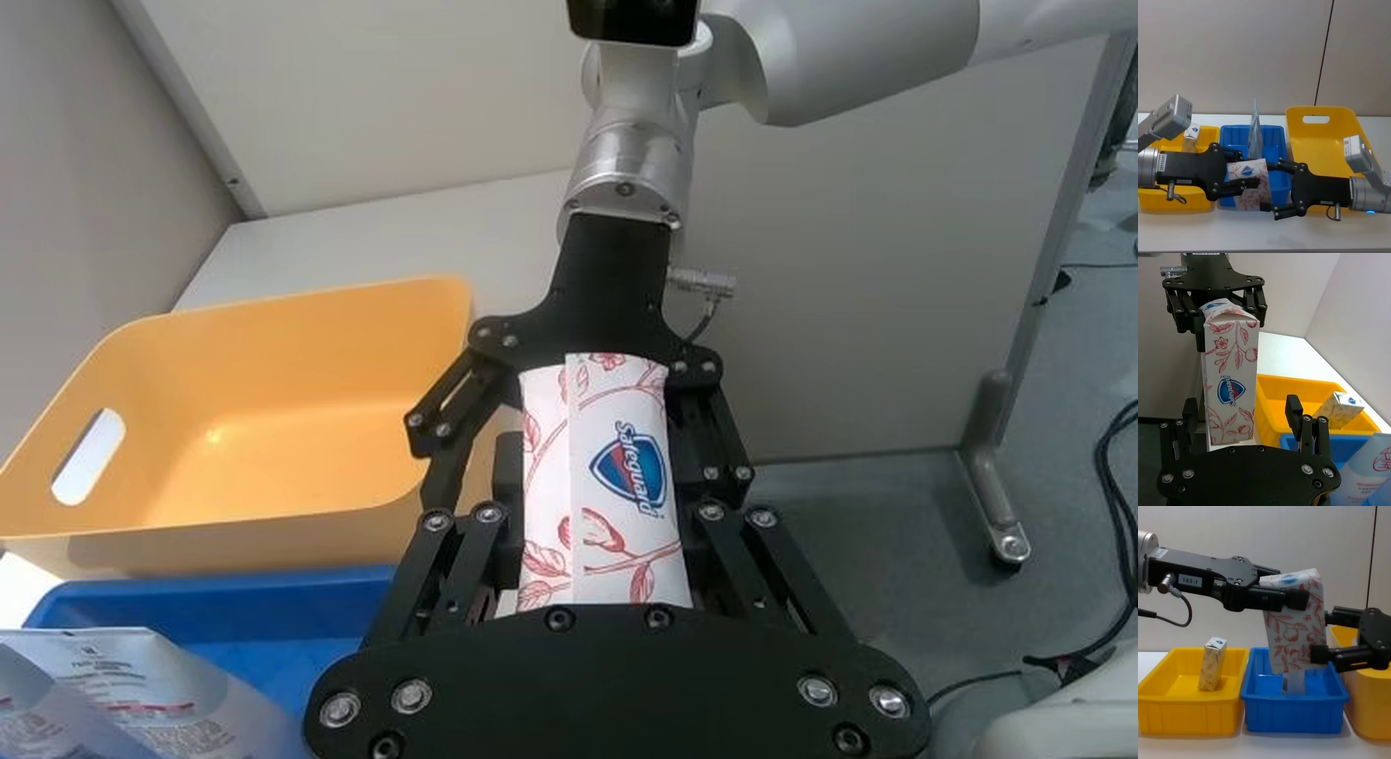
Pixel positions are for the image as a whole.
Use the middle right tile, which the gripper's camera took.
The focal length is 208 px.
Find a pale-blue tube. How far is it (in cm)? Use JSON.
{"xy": [1382, 463], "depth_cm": 24.7}
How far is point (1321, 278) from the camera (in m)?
0.863
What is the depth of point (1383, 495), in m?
0.330
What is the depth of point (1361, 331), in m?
0.688
